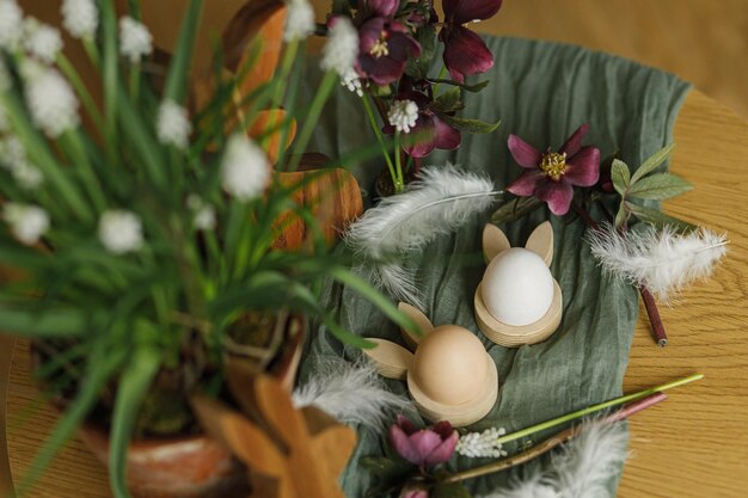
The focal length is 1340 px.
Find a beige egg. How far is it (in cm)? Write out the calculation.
Position in the image: (451, 364)
Opposite edges: (446, 325), (454, 404)
Size in pixels = sqrt((454 - 446)**2 + (404 - 325)**2) = 79 px
Real size ~ 5.0 cm
Depth = focal length * real size / size in pixels = 1340 * 5.0 / 79 = 84.8 cm
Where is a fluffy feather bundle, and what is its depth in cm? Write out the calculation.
Position in the image: (416, 223)
Opposite edges: (366, 266), (477, 174)
Size in pixels = sqrt((477 - 366)**2 + (266 - 174)**2) = 144 px
Real size ~ 10.2 cm
Depth = focal length * real size / size in pixels = 1340 * 10.2 / 144 = 94.9 cm
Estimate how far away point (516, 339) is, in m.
0.897
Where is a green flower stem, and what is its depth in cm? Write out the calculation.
Position in the image: (596, 407)
Opposite edges: (496, 441), (701, 374)
Size in pixels = sqrt((701 - 496)**2 + (441 - 374)**2) = 216 px
Real size ~ 13.9 cm
Depth = focal length * real size / size in pixels = 1340 * 13.9 / 216 = 86.2 cm
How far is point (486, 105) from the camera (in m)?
1.056
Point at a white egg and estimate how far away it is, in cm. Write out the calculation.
Position in the image: (517, 287)
Opposite edges: (516, 247), (519, 325)
Size in pixels = sqrt((519 - 516)**2 + (325 - 247)**2) = 78 px
Real size ~ 5.1 cm
Depth = focal length * real size / size in pixels = 1340 * 5.1 / 78 = 87.6 cm
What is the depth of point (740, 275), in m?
0.940
